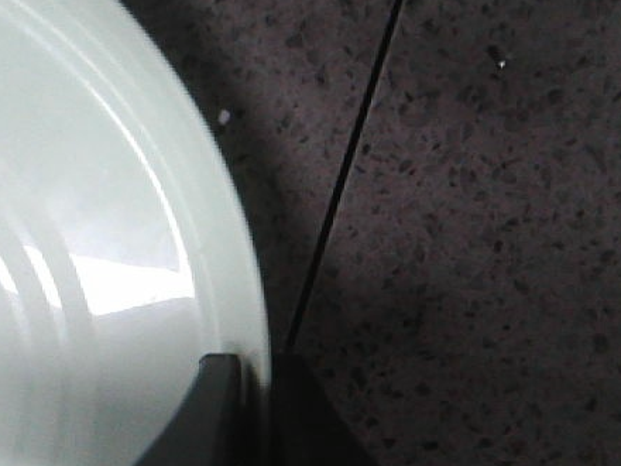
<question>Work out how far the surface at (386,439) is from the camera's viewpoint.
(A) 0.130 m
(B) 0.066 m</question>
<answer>A</answer>
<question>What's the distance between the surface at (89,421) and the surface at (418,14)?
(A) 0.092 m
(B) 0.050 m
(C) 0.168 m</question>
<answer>A</answer>
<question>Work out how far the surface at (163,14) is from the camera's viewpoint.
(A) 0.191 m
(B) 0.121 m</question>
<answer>B</answer>
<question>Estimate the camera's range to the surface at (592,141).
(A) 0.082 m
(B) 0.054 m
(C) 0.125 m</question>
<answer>C</answer>
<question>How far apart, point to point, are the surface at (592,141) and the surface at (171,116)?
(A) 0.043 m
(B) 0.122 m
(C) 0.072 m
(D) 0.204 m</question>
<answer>C</answer>
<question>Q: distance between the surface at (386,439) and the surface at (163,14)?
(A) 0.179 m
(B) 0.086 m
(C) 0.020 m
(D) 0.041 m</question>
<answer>B</answer>
